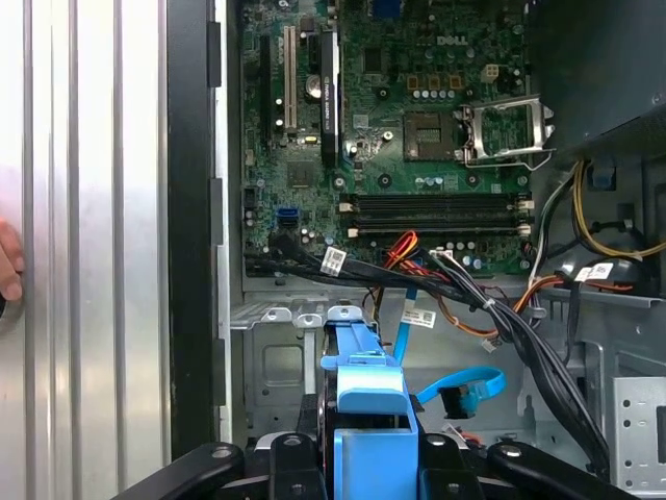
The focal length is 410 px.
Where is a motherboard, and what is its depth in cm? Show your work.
Pixel: (391, 111)
Edge pixels: (244, 138), (546, 138)
Apparent span = 546 - 244 = 302 px
Real span ≈ 24.7 cm
Depth = focal length · real span / apparent span = 410 · 24.7 / 302 = 33.5 cm
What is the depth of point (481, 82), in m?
0.354
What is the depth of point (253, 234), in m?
0.345
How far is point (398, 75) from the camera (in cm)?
35.3
